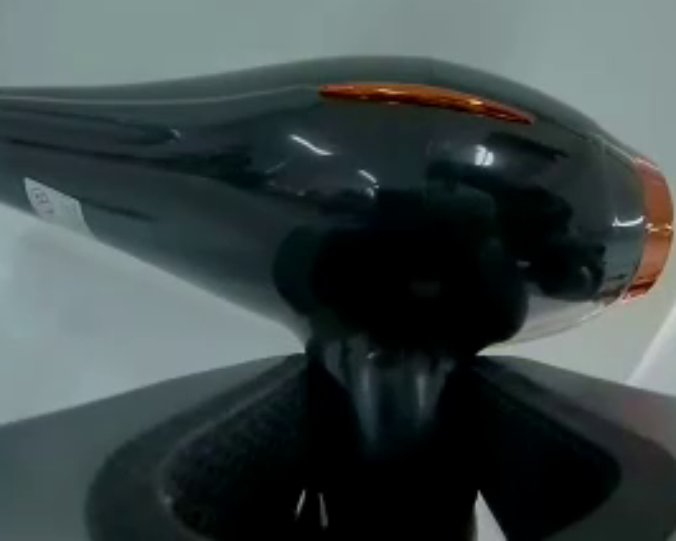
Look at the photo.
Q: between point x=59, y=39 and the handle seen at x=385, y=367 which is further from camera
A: Point x=59, y=39
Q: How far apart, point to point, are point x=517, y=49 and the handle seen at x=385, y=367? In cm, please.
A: 45.6 centimetres
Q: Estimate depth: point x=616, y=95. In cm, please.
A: 43.4 centimetres
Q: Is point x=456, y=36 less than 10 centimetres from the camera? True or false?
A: False
